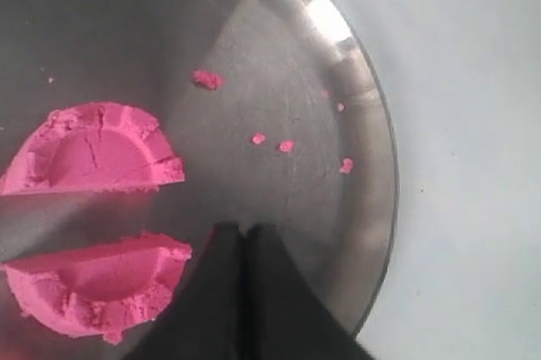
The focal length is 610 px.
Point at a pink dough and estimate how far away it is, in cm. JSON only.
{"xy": [104, 289], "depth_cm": 23.5}
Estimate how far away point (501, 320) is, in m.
0.353
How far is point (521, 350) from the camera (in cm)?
35.3
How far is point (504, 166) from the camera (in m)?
0.393
